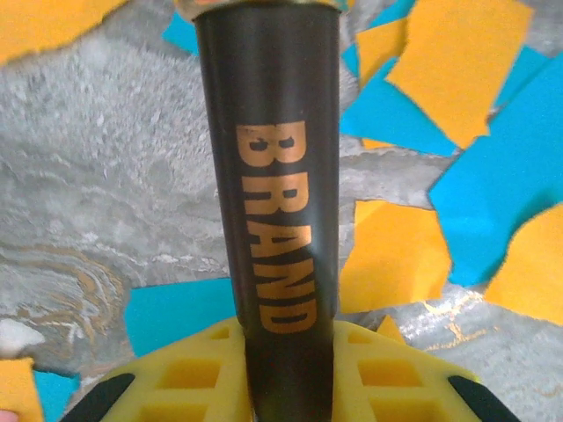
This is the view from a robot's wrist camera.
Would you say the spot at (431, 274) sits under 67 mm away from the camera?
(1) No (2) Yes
(1) No
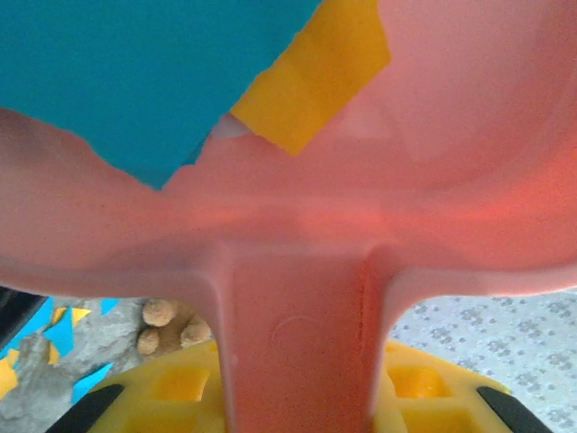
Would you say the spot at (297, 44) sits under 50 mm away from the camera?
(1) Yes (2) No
(2) No
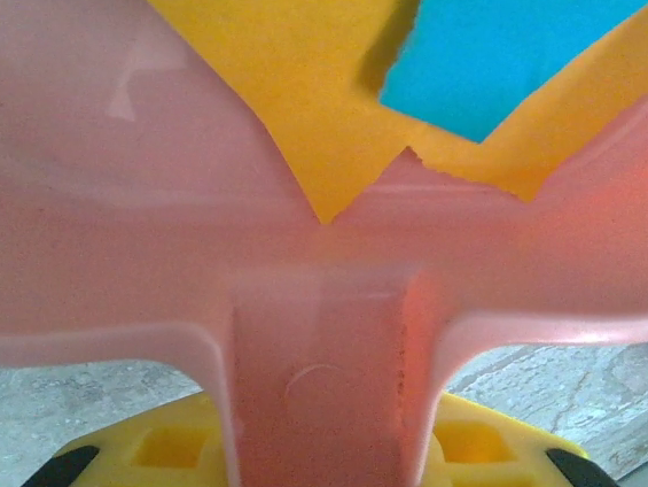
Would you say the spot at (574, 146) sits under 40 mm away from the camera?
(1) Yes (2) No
(2) No
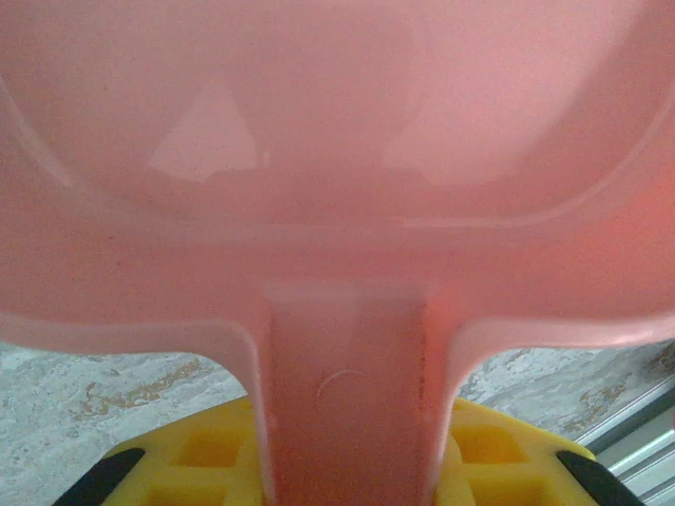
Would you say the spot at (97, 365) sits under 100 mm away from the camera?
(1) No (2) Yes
(1) No
